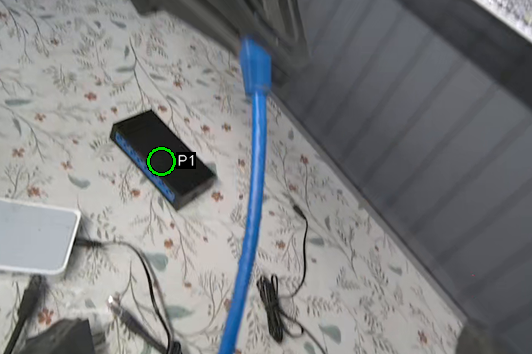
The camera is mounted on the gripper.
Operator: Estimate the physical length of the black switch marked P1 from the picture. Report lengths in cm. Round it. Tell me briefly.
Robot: Looks like 14 cm.
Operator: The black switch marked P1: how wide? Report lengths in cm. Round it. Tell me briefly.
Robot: About 7 cm across.
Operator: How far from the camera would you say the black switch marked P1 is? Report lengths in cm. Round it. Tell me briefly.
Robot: 50 cm or so.
